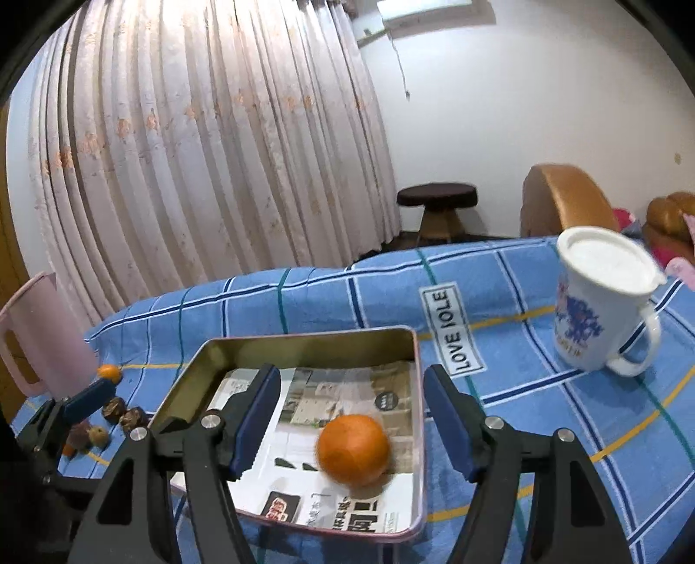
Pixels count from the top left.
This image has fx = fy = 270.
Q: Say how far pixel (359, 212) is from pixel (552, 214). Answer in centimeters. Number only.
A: 138.9
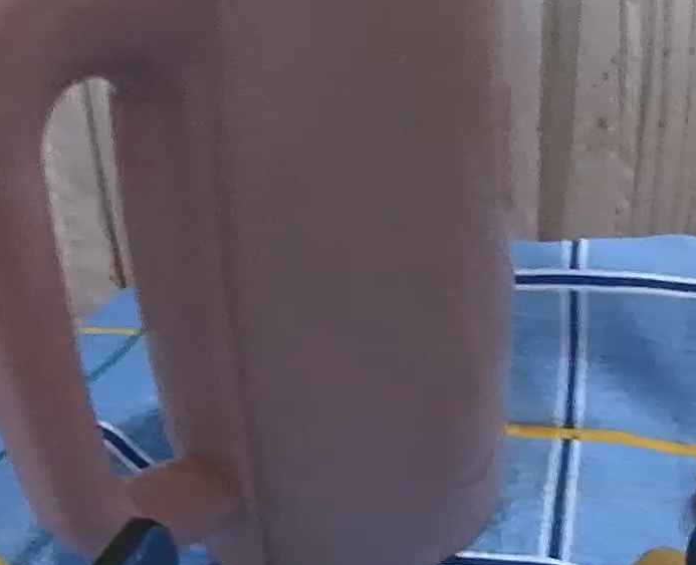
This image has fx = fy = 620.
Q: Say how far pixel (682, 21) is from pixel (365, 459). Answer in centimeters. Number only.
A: 163.0
